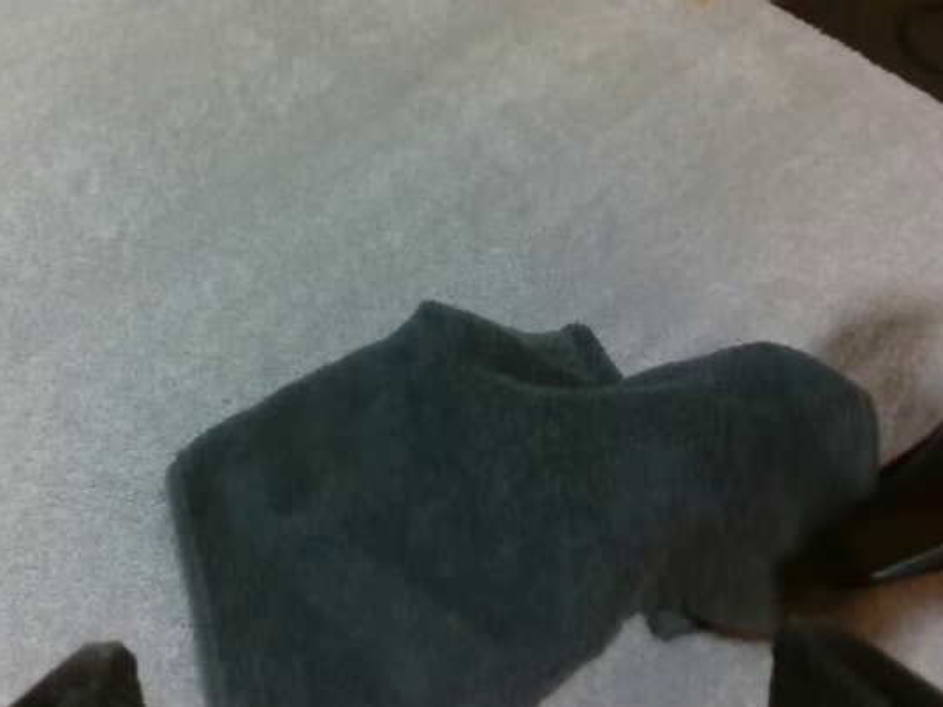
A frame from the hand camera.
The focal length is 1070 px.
Could you tell me the width of the towel?
Around 15.2 cm across.

Could you estimate how far the towel is from the camera?
It's about 41.9 cm away.

how long is the thing, the towel
27.4 cm or so.

